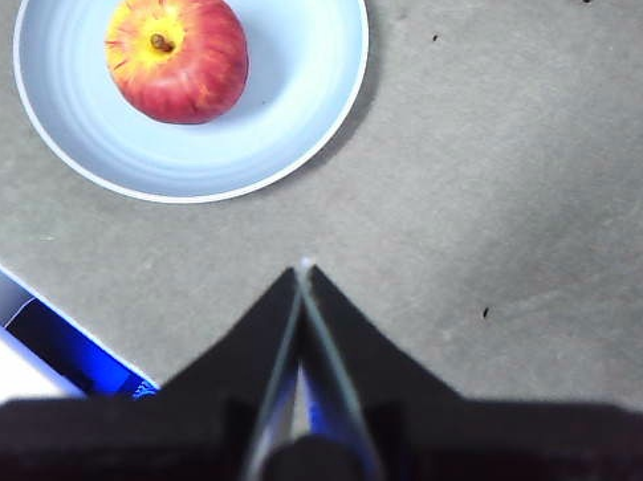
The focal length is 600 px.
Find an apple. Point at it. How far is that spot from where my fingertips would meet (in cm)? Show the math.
Where the fingertips would meet: pixel (304, 281), depth ≈ 13.4 cm
Apple: pixel (175, 39), depth ≈ 29.0 cm
Forward = object depth - fingertip depth = 29.0 - 13.4 = 15.6 cm
Right of the fingertips ≈ -6.2 cm
Down from the fingertips ≈ -8.8 cm
Total distance = √(forward² + right² + down²) = √(15.6² + (-6.2)² + (-8.8)²) = 19.0 cm
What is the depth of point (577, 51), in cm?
36.7
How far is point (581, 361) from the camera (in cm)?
31.7
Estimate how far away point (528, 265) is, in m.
0.331
